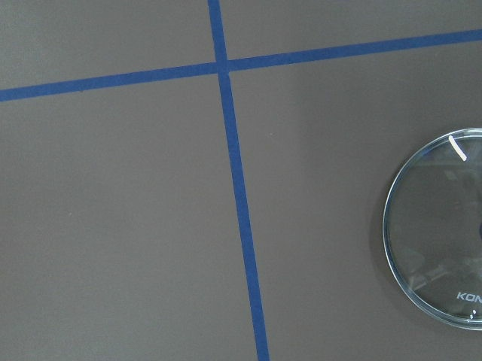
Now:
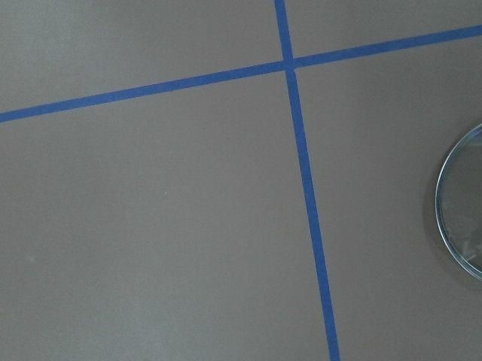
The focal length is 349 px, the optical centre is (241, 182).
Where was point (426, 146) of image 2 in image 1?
[373, 165]
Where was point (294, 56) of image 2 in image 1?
[229, 58]
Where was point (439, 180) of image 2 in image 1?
[387, 204]
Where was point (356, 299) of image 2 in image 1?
[295, 340]
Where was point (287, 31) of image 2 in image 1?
[221, 29]
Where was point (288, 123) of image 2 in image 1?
[220, 134]
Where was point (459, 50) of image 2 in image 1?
[408, 60]
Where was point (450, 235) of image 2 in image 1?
[399, 266]
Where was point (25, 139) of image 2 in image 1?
out of view
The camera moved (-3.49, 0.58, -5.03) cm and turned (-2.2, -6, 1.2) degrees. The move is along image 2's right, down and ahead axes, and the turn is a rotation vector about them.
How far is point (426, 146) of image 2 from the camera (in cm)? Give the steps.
In image 1: (373, 165)
Lens distortion: small
Corrected for the turn = (373, 165) rotated by (2.2, 6, -1.2) degrees = (417, 147)
Shift in x = 417 − 426 = -9 px, too small to triangulate
Depth by eye ≈ 34.3 cm
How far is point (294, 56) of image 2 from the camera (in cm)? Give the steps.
In image 1: (229, 58)
Lens distortion: small
Corrected for the turn = (229, 58) rotated by (2.2, 6, -1.2) degrees = (263, 42)
Shift in x = 263 − 294 = -31 px
Pixels from centre = 263 − 241 = 22 px
Depth = (focal length × move right − pixels from centre × move ahead) / shift = (349 × (-3.49) − 22 × (-5.03)) / (-31) = (-1218.01 − (-110.66)) / (-31) = -1107.35 / (-31) = 35.7 cm
